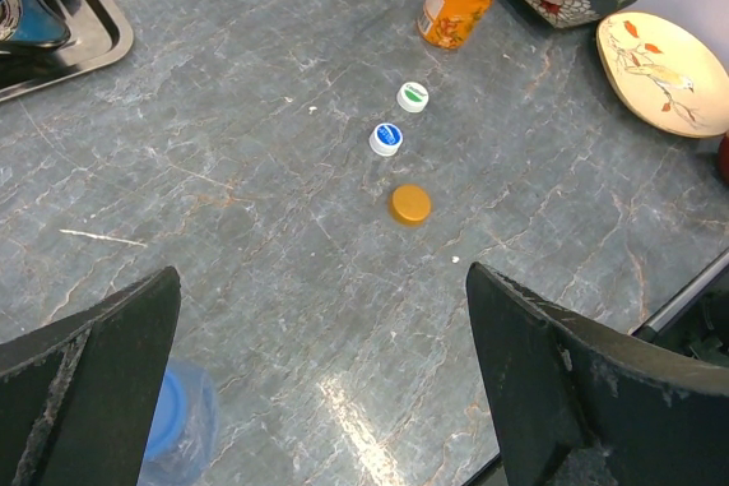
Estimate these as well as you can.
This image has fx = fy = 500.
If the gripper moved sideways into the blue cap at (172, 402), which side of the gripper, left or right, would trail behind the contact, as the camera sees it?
Right

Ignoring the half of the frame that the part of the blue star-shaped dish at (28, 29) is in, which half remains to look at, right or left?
Right

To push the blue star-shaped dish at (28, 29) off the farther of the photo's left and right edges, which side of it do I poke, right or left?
Left

